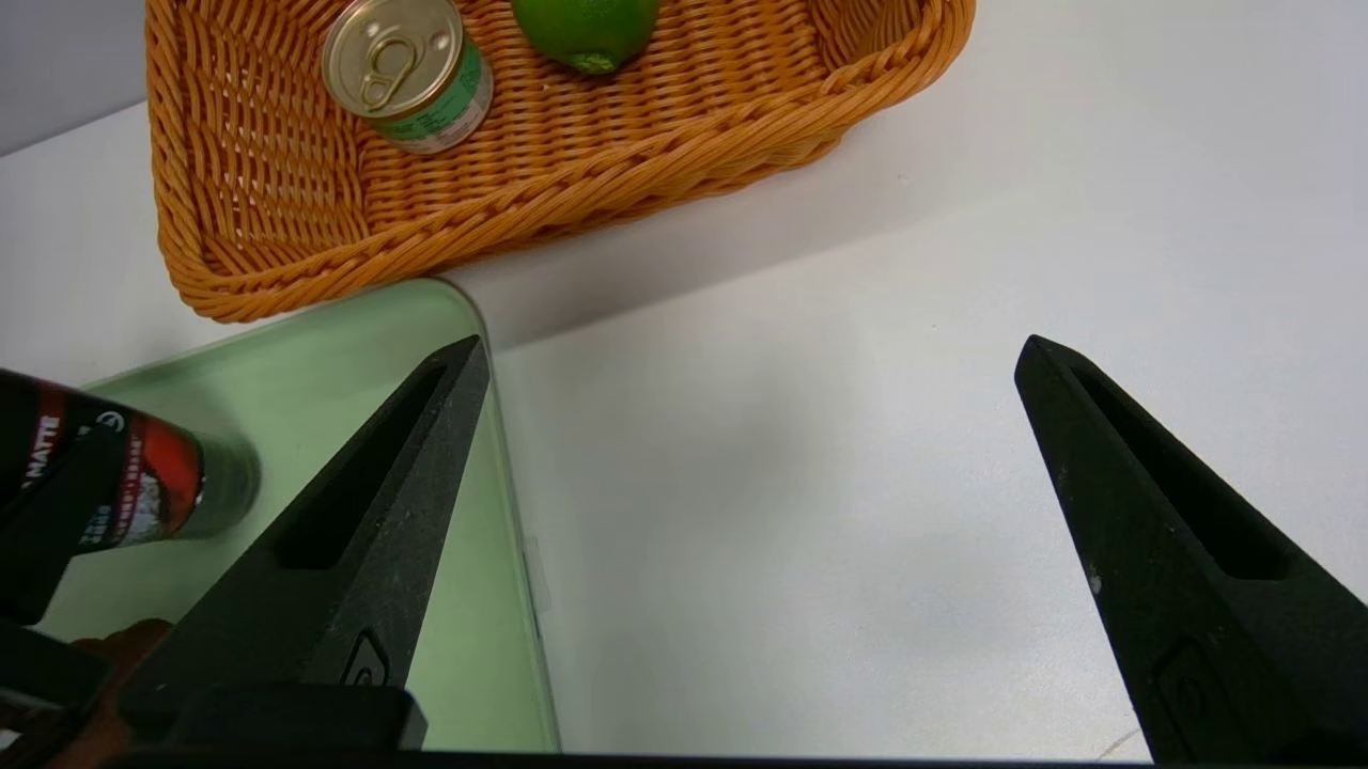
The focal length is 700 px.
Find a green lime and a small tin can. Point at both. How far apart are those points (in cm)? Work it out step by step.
Green lime: at (591, 33), depth ≈ 27.6 cm
Small tin can: at (406, 71), depth ≈ 29.4 cm
Gap in the image plane ≈ 8.2 cm
Depth gap = 29.4 − 27.6 = 1.8 cm
Distance = √(gap in the image plane² + depth gap²) = √(8.2² + 1.8²) = 8.4 cm
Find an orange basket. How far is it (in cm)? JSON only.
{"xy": [311, 215], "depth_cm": 30.8}
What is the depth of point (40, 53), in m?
0.353
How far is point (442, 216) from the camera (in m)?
0.233
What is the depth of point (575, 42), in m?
0.279
